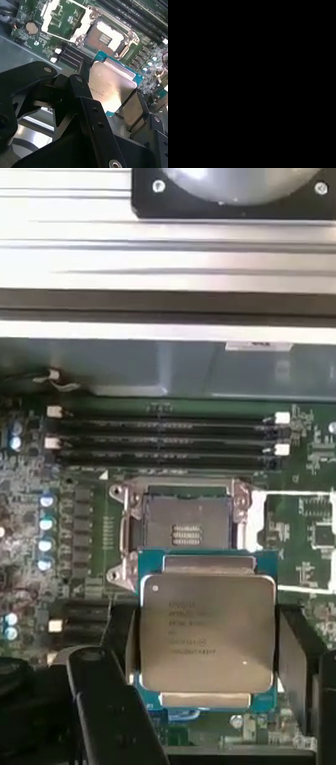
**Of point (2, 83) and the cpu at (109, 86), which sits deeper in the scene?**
the cpu at (109, 86)

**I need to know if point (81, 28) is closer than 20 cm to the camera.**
no

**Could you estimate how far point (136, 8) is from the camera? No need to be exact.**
roughly 26 cm

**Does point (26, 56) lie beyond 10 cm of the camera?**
yes

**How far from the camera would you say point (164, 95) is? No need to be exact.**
roughly 33 cm

